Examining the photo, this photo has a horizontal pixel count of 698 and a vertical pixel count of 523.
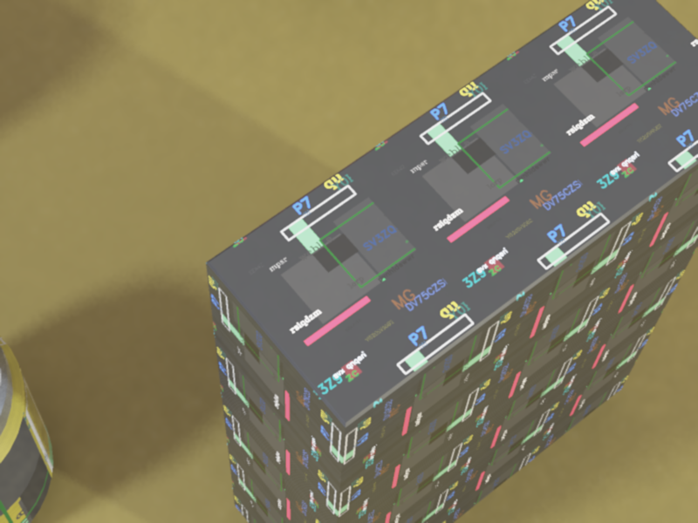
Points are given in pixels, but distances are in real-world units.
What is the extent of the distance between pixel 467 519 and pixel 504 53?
9.20 inches

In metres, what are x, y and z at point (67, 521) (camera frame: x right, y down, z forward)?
(-0.115, 0.107, 0.615)

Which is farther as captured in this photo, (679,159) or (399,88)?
(399,88)

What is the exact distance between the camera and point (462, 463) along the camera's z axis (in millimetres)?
538

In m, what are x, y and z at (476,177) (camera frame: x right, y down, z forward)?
(0.037, -0.024, 0.430)

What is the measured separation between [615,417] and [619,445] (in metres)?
0.013

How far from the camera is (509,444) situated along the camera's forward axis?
570 mm

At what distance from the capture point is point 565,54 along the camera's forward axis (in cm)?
45.0

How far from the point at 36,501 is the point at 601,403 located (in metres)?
0.240

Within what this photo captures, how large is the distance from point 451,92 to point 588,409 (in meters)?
0.173

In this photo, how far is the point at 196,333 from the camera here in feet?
2.146

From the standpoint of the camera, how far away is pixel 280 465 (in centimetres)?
49.4

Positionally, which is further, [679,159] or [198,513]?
[198,513]

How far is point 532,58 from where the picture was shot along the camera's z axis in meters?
0.449

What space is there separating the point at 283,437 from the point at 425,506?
106mm

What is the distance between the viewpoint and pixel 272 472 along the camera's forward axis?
51.2 centimetres

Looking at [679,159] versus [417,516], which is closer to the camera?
[679,159]

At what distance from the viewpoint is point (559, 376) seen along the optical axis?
0.536 meters

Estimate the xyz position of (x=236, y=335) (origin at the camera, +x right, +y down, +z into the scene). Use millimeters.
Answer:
(-33, 22, 437)

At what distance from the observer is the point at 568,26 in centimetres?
45.4

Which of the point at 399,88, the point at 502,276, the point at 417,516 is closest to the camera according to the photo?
the point at 502,276

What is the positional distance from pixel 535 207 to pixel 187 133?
0.998 ft

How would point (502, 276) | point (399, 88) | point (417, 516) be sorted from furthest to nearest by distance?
point (399, 88) > point (417, 516) > point (502, 276)
